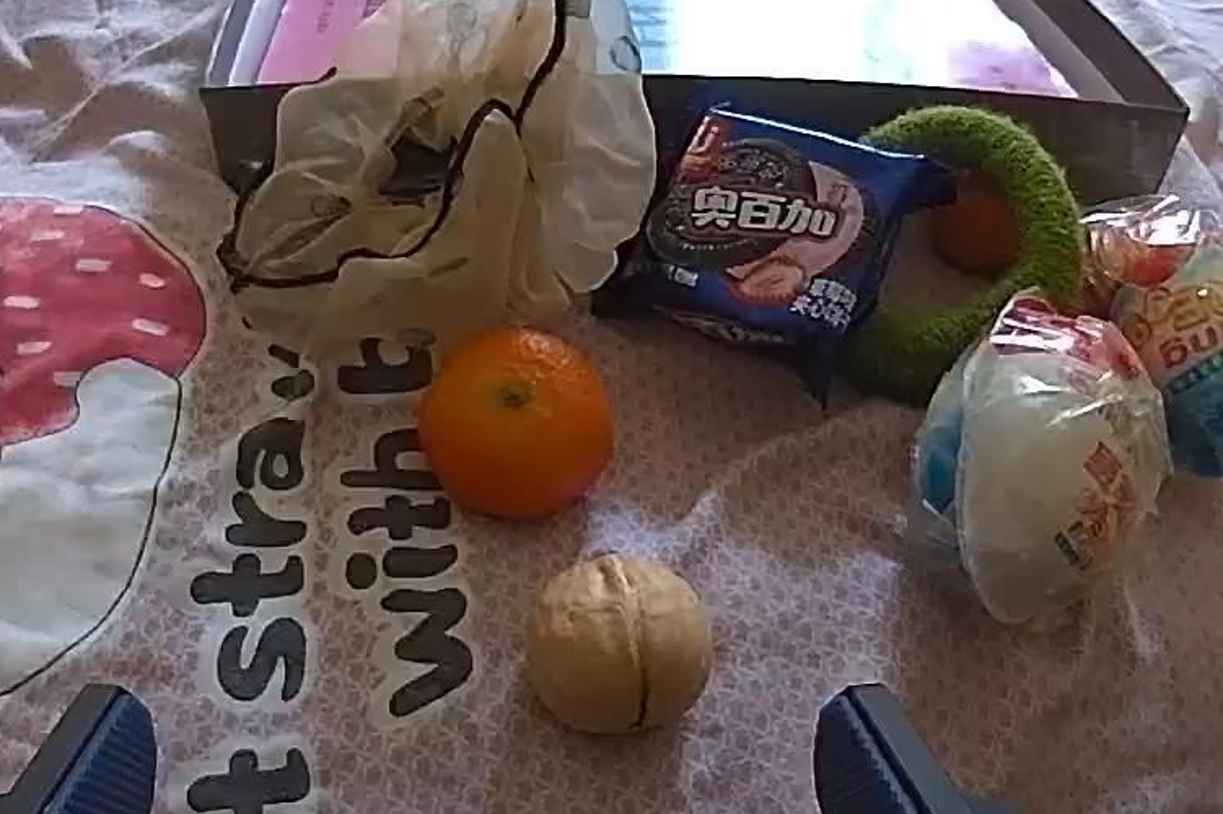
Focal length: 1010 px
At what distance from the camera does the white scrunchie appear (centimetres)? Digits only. 20.1
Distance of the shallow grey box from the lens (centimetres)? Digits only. 25.5
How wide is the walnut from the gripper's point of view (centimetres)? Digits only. 3.1
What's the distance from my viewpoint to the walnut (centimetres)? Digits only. 16.4
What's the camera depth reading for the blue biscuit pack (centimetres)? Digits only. 21.6
